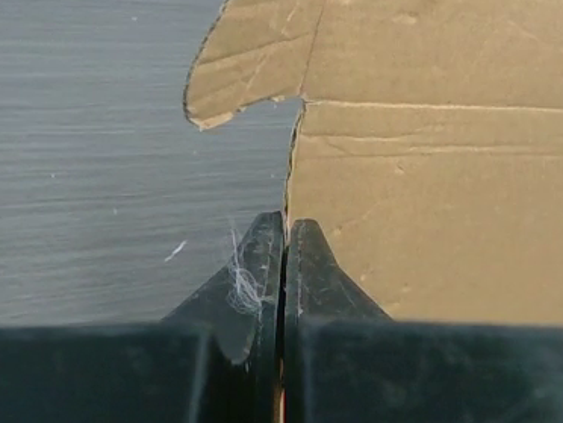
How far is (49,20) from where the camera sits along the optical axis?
1.752ft

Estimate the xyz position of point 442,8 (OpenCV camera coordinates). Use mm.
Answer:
(48, -60, 170)

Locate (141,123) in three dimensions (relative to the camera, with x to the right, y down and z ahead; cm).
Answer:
(-11.9, -7.5, 50.3)

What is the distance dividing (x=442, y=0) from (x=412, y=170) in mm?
56

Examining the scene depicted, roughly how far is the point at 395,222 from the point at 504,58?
0.216ft

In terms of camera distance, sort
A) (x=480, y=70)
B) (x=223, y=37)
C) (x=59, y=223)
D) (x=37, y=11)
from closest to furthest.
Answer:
(x=223, y=37), (x=480, y=70), (x=59, y=223), (x=37, y=11)

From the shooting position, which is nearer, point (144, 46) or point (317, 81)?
point (317, 81)

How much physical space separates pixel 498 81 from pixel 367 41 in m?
0.059

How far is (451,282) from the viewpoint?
23.5 centimetres

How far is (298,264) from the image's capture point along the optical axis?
4.39 inches

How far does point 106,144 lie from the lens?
482mm

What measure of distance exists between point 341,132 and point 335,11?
38 mm

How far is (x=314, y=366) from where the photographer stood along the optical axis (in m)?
0.041

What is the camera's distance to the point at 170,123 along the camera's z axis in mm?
512

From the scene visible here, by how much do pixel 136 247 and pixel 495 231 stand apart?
0.283 m

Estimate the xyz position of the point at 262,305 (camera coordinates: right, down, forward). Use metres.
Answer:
(-0.003, 0.014, 0.093)

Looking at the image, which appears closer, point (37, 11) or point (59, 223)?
point (59, 223)

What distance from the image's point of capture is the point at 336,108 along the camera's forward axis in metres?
0.172

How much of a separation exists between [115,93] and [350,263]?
1.212 feet

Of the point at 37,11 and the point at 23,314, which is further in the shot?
the point at 37,11

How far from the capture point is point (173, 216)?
1.524 feet

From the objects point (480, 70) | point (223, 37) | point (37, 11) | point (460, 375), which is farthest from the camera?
point (37, 11)

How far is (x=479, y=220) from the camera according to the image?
22.6cm
